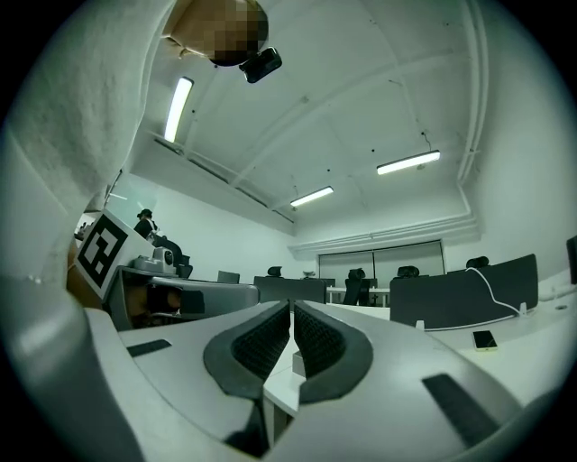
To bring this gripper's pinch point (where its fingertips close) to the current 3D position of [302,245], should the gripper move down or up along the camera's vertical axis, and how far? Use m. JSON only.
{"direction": "down", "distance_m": 0.341}

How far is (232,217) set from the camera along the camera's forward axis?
3.334 metres

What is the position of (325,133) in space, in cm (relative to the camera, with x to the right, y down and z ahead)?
(61.4, -183.6, 212.2)

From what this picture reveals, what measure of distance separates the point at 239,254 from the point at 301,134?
9.770ft

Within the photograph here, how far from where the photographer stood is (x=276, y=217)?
4.531m

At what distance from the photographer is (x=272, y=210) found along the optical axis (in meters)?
4.479

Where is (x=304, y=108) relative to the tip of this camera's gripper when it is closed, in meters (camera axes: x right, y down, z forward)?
(0.213, -2.053, 1.618)

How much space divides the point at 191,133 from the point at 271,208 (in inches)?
116.18

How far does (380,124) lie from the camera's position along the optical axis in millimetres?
1725

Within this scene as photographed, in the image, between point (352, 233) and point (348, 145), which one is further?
point (352, 233)

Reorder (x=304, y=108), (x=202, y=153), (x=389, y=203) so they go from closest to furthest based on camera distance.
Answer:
(x=304, y=108) → (x=202, y=153) → (x=389, y=203)

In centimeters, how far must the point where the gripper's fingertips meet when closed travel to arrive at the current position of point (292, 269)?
452.3

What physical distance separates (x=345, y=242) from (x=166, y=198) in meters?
4.409

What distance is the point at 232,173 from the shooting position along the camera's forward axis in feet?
10.771

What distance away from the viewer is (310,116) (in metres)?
1.732

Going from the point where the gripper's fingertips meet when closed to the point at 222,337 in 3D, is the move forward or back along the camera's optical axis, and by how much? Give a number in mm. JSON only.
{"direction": "back", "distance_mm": 55}

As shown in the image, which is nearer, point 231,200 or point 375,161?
point 375,161

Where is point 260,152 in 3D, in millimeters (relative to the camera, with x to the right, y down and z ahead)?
(-643, -1672, 2514)

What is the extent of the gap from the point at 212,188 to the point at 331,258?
400.0cm

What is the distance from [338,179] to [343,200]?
1.045m

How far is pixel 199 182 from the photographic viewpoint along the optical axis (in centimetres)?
283.6

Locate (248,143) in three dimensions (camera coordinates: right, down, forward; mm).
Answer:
(-890, -1871, 2444)

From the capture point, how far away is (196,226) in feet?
8.575

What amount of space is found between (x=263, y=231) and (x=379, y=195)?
3444 mm

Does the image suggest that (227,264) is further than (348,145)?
Yes

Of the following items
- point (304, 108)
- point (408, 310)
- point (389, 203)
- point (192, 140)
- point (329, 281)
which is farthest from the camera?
point (329, 281)

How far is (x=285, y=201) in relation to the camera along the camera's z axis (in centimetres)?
393.4
